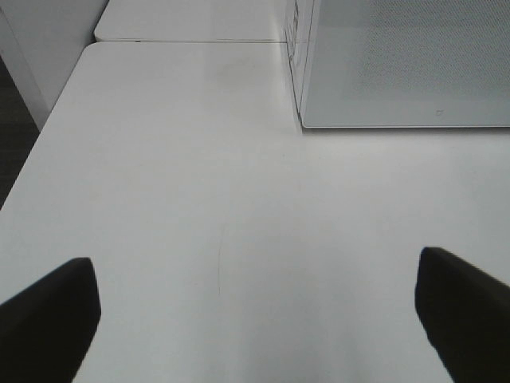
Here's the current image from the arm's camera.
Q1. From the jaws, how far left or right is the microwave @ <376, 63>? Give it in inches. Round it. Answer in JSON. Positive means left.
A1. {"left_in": -6}

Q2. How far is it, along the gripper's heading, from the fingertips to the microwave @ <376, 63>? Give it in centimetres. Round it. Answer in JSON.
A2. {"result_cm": 37}

